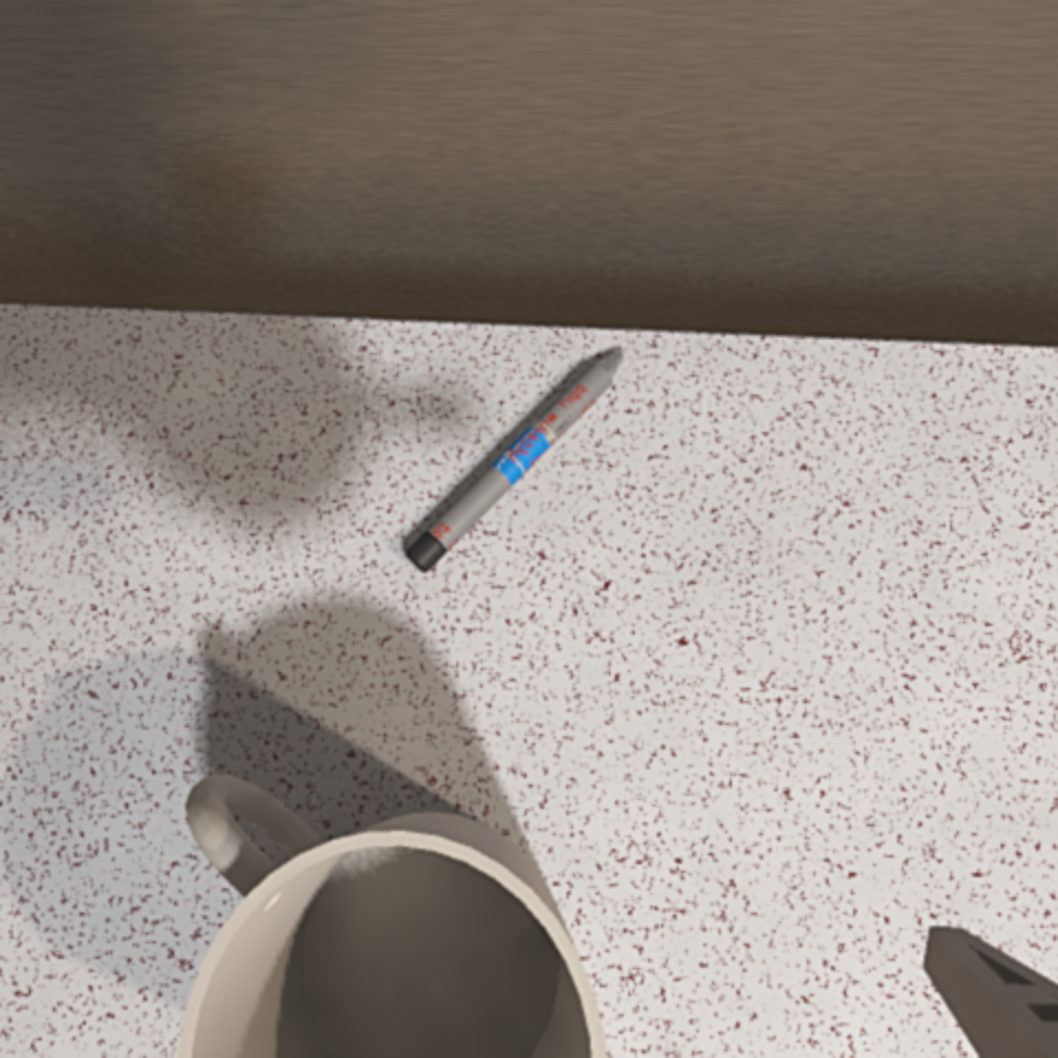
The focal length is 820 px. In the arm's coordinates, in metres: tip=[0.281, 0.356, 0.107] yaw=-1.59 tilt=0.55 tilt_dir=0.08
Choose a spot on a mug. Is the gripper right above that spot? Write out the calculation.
Mug: pixel (382, 942)
Spot straight below the gripper: (477, 859)
Error right in the picture ≈ -0.034 m
Error up in the picture ≈ -0.035 m
Picture right, in the arm's axes = (cos(yaw), sin(yaw)) = (cos(-1.59), sin(-1.59)) = (-0.019, -1.000)
Picture up, in the arm's axes = (-sin(yaw), cos(yaw)) = (1.000, -0.019)
Move = error right × picture right + error up × picture up = -0.034 × (-0.019, -1.000) + (-0.035) × (1.000, -0.019) = (-0.034, 0.035) m
New position = tip + move = (0.281, 0.356) + (-0.034, 0.035) = (0.247, 0.391) m
Length of the move = √((-0.034)² + 0.035²) = 0.049 m
Lined up (within 0.02 m)? 0.049 ≥ 0.02, so no
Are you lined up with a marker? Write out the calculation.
Marker: pixel (512, 463)
Spot straight below the gripper: (477, 859)
Error right in the picture ≈ 0.011 m
Error up in the picture ≈ 0.128 m
Picture right, in the arm's axes = (cos(yaw), sin(yaw)) = (cos(-1.59), sin(-1.59)) = (-0.019, -1.000)
Picture up, in the arm's axes = (-sin(yaw), cos(yaw)) = (1.000, -0.019)
Move = error right × picture right + error up × picture up = 0.011 × (-0.019, -1.000) + 0.128 × (1.000, -0.019) = (0.128, -0.013) m
New position = tip + move = (0.281, 0.356) + (0.128, -0.013) = (0.409, 0.343) m
Length of the move = √(0.128² + (-0.013)²) = 0.129 m
Lined up (within 0.02 m)? 0.129 ≥ 0.02, so no
